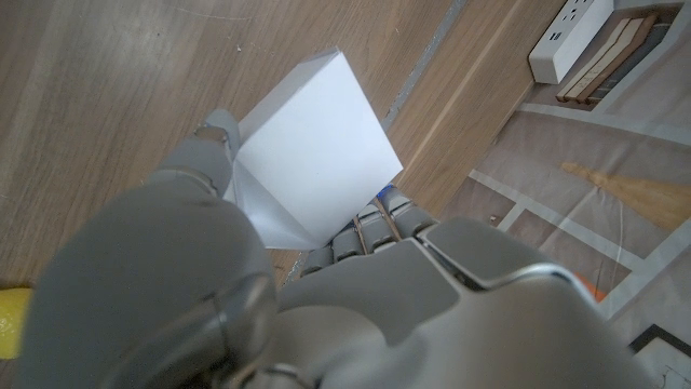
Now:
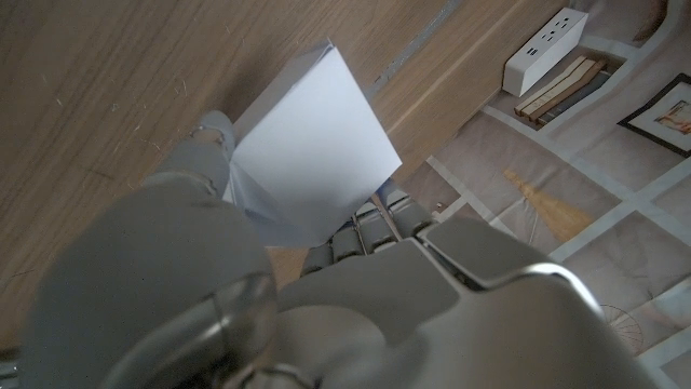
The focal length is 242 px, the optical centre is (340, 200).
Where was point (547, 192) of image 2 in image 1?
[627, 174]
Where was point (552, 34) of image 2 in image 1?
[574, 11]
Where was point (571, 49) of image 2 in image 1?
[608, 17]
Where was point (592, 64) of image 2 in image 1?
[640, 22]
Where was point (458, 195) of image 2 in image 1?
[512, 202]
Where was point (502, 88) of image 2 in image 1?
[535, 81]
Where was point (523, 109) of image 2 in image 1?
[566, 94]
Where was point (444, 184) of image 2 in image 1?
[494, 194]
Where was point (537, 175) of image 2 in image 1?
[605, 158]
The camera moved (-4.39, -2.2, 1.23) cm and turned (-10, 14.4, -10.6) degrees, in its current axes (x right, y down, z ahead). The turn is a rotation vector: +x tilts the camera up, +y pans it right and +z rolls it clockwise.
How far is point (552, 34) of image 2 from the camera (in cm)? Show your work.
Same point in image 1: (574, 11)
Lens distortion: small, but non-square pixels can throw off triangulation
Depth by eye ≈ 45.9 cm
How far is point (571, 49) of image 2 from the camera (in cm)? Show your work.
Same point in image 1: (608, 17)
Lens distortion: small, but non-square pixels can throw off triangulation
Depth by eye ≈ 48.5 cm
